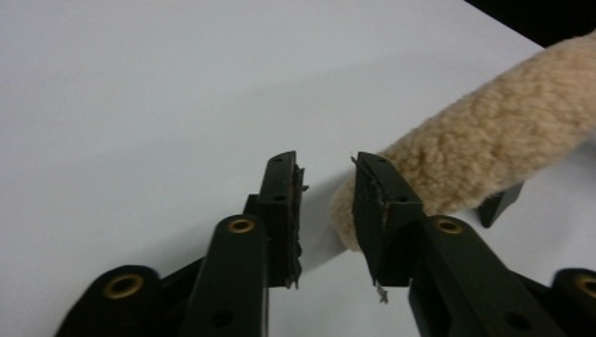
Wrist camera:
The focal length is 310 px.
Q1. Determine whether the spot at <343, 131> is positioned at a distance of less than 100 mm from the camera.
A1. No.

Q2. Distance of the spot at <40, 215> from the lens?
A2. 149 mm.

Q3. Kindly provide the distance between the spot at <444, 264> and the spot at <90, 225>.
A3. 161 mm.

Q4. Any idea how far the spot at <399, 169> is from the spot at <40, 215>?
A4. 169 mm.

